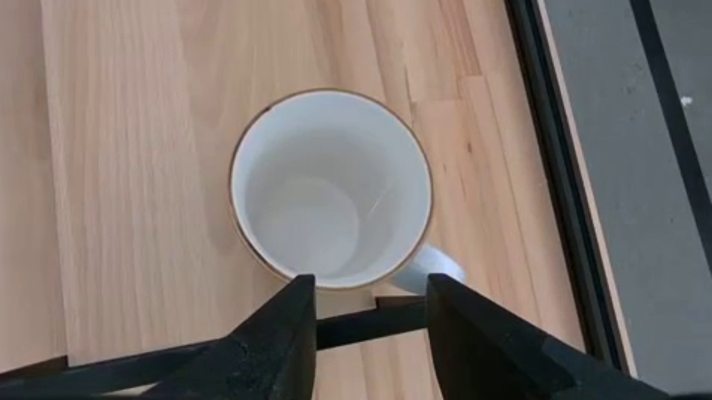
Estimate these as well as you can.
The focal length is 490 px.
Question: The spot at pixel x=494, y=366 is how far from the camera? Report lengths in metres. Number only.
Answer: 0.07

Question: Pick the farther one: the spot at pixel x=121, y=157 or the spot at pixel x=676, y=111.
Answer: spot at pixel x=676, y=111

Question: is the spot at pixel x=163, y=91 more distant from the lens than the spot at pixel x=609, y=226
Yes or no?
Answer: No

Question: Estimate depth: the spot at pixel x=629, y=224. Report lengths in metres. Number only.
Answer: 1.40

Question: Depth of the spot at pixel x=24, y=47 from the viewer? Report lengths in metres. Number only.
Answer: 0.36

